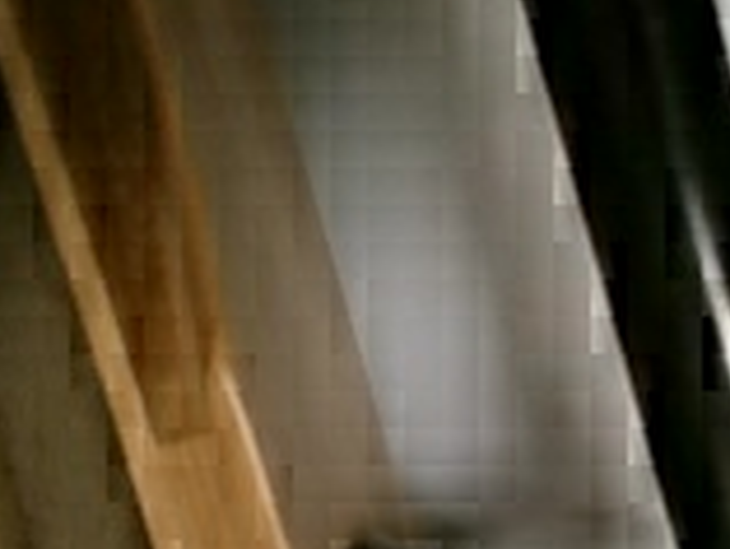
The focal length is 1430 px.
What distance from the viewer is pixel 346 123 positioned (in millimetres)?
252

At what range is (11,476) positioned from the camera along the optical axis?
0.425 feet

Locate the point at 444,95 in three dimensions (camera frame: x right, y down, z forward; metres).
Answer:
(0.014, -0.031, 0.250)

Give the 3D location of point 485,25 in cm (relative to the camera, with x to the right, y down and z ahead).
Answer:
(2.1, -4.3, 24.8)

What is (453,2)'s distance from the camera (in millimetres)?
249

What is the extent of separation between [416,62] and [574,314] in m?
0.052

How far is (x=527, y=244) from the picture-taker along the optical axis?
250mm

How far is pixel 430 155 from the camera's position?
251mm

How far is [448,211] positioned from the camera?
251mm

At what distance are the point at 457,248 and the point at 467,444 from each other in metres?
0.035

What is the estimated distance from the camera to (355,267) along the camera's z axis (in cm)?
25.3

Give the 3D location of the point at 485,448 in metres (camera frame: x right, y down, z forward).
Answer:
(0.021, 0.031, 0.252)

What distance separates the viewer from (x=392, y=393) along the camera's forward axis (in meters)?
0.253

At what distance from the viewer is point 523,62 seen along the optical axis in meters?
0.248
